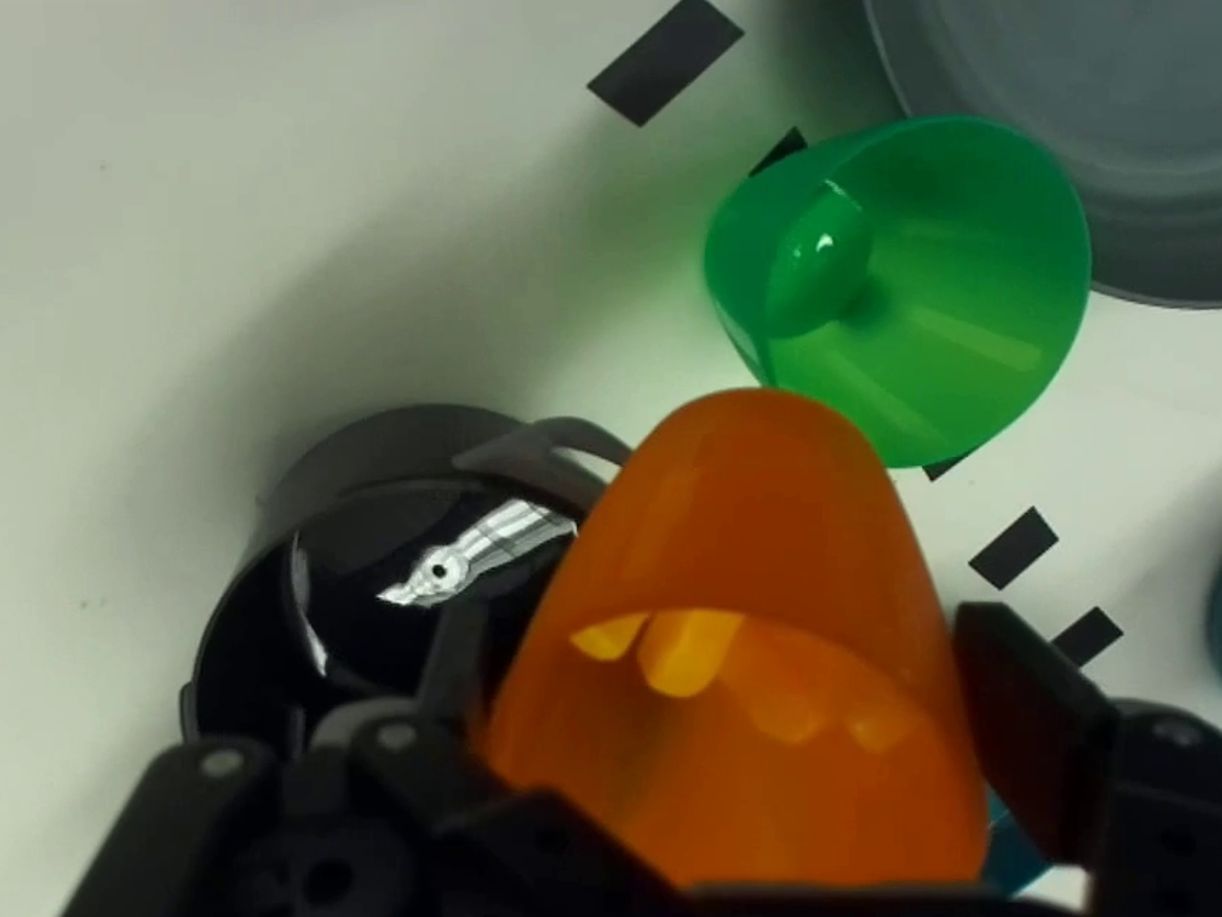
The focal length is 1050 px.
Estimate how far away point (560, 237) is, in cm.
29.3
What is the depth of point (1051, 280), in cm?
25.2
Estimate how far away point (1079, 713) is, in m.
0.128
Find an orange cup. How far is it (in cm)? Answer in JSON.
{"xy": [730, 702], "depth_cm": 19.5}
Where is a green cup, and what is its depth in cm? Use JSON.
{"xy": [894, 262], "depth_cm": 29.2}
